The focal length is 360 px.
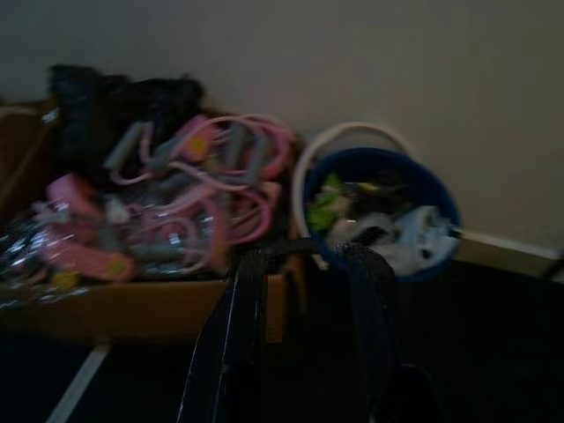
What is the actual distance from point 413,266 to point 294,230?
0.772 feet

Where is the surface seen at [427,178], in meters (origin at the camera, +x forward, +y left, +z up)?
(0.713, -0.291, 0.058)

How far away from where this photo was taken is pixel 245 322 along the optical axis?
0.074m

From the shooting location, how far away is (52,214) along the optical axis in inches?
21.89

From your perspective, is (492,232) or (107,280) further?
(492,232)

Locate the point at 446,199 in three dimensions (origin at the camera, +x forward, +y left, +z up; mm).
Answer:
(701, -322, 15)

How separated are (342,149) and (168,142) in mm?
353

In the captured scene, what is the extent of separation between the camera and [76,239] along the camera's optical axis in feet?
1.718

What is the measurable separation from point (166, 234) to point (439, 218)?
20.01 inches

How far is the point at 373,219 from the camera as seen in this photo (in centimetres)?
68.2

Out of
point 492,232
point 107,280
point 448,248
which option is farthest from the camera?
point 492,232

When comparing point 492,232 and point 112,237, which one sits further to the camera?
point 492,232

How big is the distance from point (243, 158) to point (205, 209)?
126 mm

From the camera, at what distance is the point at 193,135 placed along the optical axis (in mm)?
608

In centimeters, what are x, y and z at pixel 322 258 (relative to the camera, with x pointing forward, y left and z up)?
(62.4, -6.9, -8.9)

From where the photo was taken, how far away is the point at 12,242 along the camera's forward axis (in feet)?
1.804

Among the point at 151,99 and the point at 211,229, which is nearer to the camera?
the point at 211,229

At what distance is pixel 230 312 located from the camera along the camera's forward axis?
0.076m

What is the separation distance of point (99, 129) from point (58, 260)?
270 mm

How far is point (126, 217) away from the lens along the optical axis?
0.602 m

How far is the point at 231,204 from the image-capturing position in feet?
2.055

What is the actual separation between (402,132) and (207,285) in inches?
18.80

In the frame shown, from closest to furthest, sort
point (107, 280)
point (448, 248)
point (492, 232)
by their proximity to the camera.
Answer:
point (107, 280) < point (448, 248) < point (492, 232)
